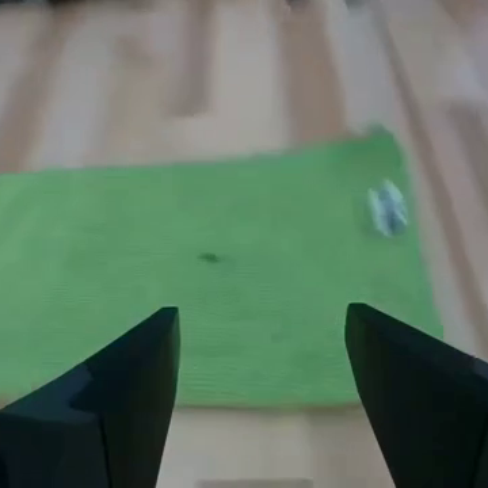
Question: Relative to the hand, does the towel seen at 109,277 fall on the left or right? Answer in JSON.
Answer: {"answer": "left"}

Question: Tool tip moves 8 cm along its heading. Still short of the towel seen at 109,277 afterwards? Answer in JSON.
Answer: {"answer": true}

